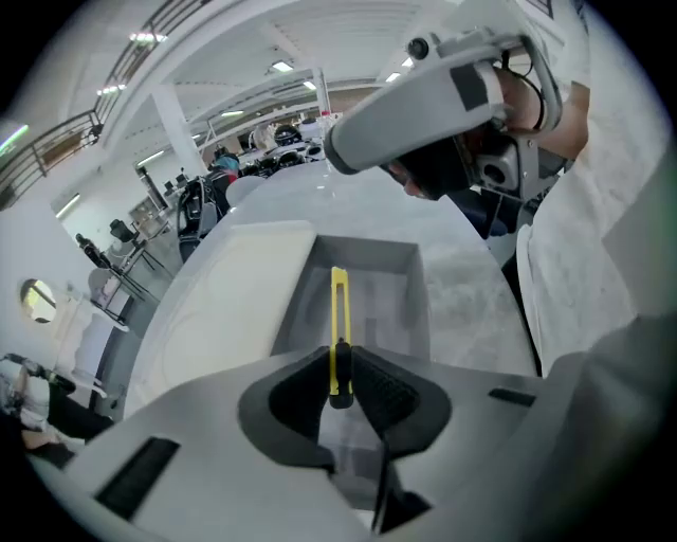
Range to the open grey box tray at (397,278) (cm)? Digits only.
20.8
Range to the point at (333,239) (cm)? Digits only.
19.8
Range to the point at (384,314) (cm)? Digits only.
17.9
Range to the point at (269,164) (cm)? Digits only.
193.6
